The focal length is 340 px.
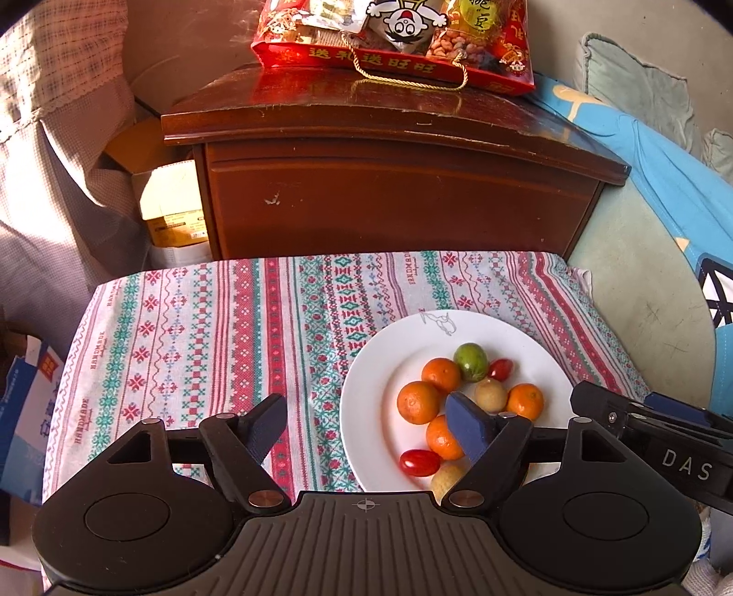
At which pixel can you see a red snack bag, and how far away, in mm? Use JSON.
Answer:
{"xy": [403, 41], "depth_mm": 342}

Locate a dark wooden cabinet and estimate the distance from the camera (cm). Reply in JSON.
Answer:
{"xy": [394, 192], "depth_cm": 31.3}

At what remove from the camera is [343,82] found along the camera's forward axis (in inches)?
12.29

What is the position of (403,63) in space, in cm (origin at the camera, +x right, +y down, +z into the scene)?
(5.0, -34.9, 37.4)

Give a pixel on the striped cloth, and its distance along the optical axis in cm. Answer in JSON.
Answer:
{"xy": [205, 349], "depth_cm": 26.8}

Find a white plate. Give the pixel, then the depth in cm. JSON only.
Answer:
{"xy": [385, 367], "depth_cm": 26.6}

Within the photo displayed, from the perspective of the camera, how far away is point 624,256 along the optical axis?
1.054ft

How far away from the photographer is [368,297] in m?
0.32

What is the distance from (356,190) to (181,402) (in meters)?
0.24

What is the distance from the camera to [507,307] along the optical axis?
1.115ft

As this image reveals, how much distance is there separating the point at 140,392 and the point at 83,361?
0.08 m

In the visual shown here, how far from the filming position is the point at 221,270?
0.30 m

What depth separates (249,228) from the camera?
12.61 inches

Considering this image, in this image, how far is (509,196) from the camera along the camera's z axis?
328mm

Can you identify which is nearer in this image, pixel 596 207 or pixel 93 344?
pixel 93 344

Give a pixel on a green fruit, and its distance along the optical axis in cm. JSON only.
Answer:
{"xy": [469, 362], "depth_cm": 25.4}

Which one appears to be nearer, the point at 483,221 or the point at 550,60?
the point at 483,221

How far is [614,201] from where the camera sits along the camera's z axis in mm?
327

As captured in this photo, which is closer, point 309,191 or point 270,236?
point 309,191

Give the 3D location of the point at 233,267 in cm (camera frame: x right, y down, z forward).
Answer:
(-12.8, -4.7, 30.8)

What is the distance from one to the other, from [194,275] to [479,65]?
0.46 m

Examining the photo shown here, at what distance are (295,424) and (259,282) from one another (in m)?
0.14
